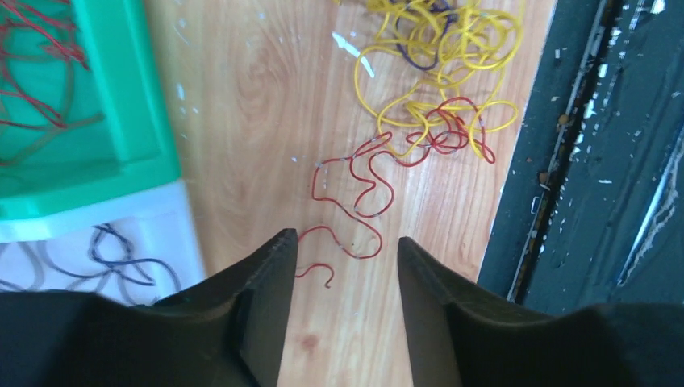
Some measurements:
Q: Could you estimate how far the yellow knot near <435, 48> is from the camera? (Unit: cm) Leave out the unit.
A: 20.0
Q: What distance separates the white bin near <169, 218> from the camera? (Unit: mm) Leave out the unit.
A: 194
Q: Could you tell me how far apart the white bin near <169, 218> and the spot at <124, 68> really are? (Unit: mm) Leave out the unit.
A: 79
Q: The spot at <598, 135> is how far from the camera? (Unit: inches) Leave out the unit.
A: 8.7
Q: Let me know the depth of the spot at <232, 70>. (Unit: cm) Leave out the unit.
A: 20.6
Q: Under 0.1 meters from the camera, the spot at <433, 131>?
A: no
